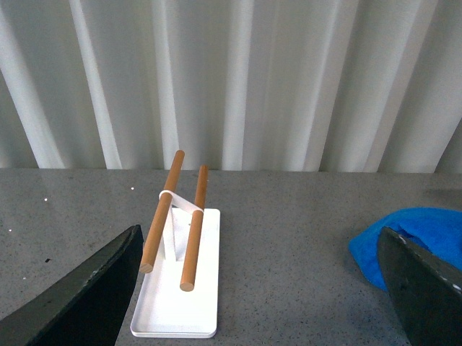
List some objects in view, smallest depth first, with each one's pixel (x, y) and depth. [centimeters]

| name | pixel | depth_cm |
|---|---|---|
| blue cloth | [439, 231] | 35.8 |
| white stand with wooden rods | [177, 298] | 39.8 |

